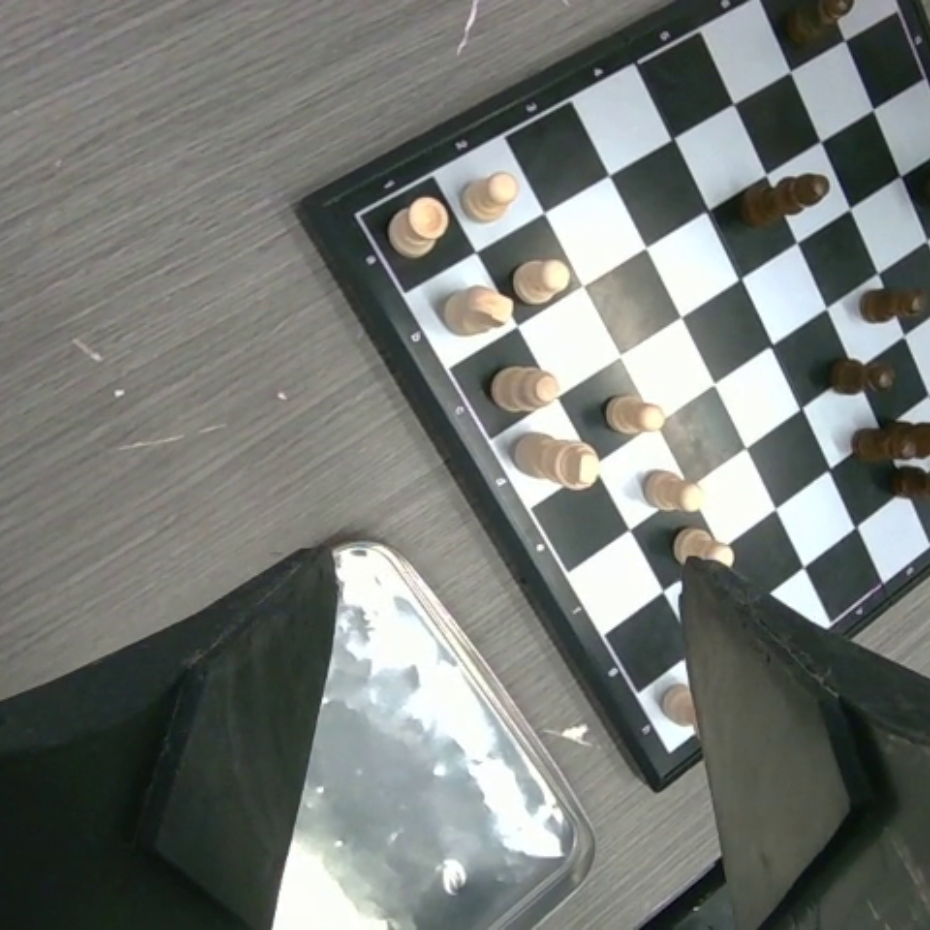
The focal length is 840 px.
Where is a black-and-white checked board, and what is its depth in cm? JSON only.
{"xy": [704, 320], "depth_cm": 34.7}
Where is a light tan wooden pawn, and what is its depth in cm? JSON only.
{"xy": [419, 223], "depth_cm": 27.9}
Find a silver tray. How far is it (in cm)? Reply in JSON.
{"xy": [442, 841], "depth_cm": 34.7}
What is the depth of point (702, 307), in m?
0.346
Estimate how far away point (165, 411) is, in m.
0.301
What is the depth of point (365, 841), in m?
0.336
